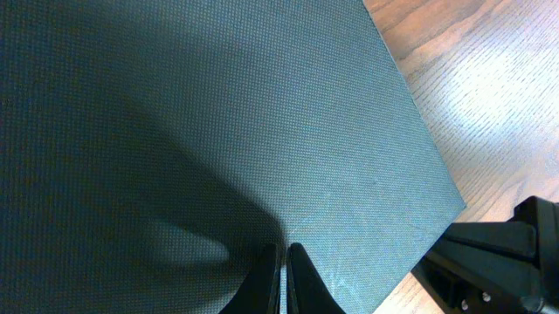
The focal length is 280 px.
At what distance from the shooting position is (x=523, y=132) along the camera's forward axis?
0.306 metres

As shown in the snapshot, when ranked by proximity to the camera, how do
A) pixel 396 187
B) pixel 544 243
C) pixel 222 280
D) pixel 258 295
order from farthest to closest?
pixel 544 243 > pixel 396 187 > pixel 222 280 > pixel 258 295

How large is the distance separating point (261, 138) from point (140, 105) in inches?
1.38

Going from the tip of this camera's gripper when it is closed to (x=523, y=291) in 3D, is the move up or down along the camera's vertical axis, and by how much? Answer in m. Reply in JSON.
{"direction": "down", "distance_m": 0.031}

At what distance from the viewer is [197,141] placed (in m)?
0.081

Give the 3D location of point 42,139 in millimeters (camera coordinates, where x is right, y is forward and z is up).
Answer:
(-56, 66, 4)

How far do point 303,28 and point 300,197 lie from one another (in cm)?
5.5

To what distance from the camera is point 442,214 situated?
0.420 feet

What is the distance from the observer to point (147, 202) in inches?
3.01

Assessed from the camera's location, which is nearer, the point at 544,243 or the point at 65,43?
the point at 65,43

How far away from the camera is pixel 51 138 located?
0.066 metres

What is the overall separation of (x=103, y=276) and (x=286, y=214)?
0.179 ft

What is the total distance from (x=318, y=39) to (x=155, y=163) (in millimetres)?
64

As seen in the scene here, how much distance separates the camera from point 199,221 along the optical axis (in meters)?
0.083

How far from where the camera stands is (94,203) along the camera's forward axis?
2.81 inches

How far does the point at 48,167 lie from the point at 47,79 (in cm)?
2.1

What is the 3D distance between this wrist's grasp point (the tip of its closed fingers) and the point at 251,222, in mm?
16

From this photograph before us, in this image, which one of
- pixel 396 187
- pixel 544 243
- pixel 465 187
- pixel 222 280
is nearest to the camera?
pixel 222 280

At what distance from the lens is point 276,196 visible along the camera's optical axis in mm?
93

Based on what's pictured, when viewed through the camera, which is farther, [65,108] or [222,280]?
[222,280]

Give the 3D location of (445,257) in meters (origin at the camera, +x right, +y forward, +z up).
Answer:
(0.091, 0.157, -0.056)

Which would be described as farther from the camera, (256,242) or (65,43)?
(256,242)

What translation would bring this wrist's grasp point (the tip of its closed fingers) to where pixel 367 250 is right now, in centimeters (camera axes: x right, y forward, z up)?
(3.5, 1.7, -0.3)

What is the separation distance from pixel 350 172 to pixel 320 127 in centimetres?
2.1

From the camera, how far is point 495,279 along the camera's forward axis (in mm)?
142

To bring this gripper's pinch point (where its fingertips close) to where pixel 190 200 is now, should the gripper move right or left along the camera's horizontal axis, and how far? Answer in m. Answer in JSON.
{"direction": "left", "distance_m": 0.025}

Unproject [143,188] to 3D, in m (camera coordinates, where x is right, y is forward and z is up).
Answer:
(-0.037, 0.076, -0.008)
